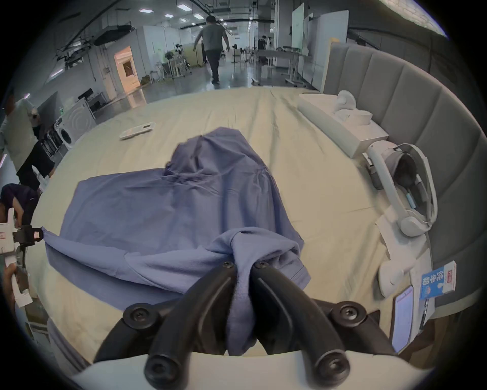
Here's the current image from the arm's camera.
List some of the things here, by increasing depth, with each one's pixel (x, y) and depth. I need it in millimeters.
1. white box: [354, 140]; 280 mm
2. white VR controller: [345, 100]; 290 mm
3. white remote control: [129, 133]; 407 mm
4. white box: [266, 70]; 2537 mm

